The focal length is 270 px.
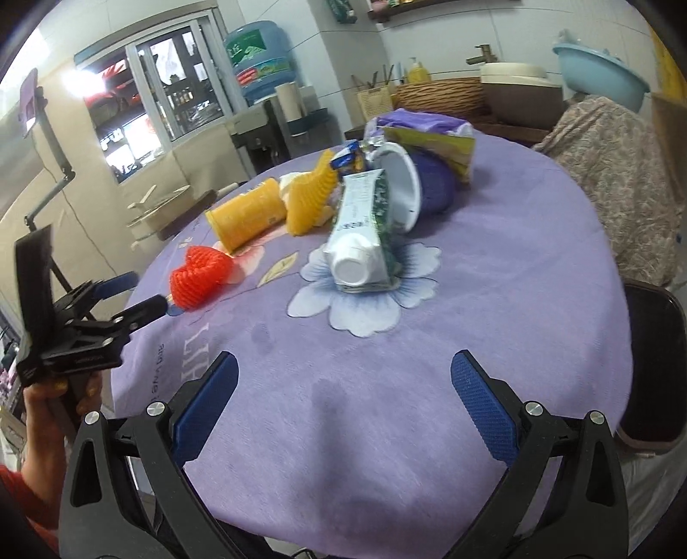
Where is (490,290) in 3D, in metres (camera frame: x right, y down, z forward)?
(0.108, 0.008, 0.174)

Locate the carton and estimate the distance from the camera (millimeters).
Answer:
(361,241), 191 millimeters

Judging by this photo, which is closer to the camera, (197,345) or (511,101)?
(197,345)

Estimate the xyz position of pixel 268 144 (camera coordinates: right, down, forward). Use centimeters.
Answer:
(-33.2, -59.7, 103.3)

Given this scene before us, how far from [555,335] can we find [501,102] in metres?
0.704

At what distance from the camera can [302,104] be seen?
88.7 centimetres

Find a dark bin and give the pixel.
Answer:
(653, 366)

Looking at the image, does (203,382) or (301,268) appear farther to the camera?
(301,268)

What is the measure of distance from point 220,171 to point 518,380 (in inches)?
54.49

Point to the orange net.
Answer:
(200,275)

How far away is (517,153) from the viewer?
0.314 metres

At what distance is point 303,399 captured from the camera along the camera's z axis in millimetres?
159

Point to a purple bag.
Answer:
[425, 129]

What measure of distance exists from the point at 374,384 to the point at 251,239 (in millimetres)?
288

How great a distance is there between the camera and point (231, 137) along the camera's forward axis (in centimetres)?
111.8

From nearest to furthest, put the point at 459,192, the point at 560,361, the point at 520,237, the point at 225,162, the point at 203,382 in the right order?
1. the point at 203,382
2. the point at 560,361
3. the point at 520,237
4. the point at 459,192
5. the point at 225,162

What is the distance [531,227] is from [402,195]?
5.26 inches

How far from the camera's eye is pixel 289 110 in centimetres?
88.4

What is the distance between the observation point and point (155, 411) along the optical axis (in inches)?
2.41

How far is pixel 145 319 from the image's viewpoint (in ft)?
0.515

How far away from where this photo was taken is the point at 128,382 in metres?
0.212
